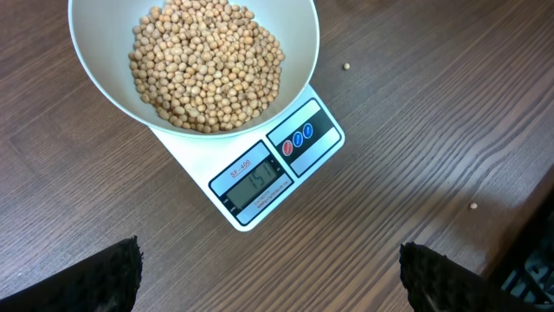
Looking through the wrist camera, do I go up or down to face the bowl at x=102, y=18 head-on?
up
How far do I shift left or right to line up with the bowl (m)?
0.126 left
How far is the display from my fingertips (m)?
0.182
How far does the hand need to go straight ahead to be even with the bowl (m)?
0.152
